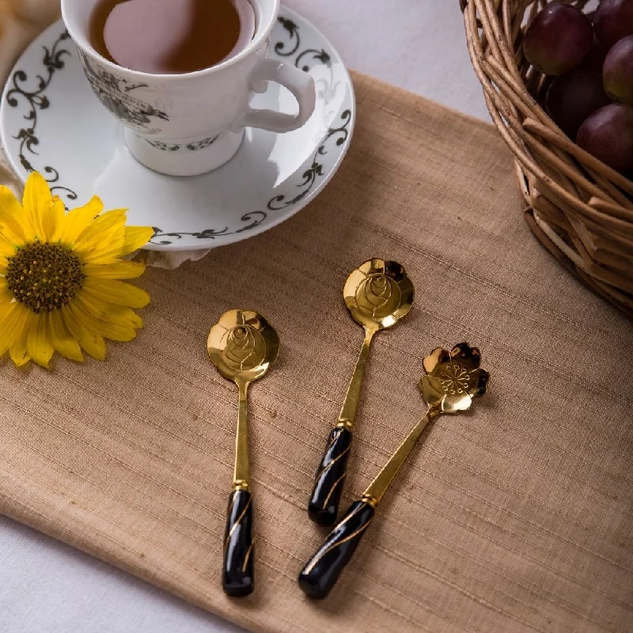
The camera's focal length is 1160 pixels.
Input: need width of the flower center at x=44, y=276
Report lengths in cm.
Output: 3.2 centimeters.
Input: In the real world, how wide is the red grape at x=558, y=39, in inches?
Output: 1.0 inches.
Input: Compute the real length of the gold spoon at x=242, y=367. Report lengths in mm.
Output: 117 millimeters.
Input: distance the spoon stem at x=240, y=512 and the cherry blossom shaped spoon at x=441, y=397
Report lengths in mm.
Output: 96 millimeters.
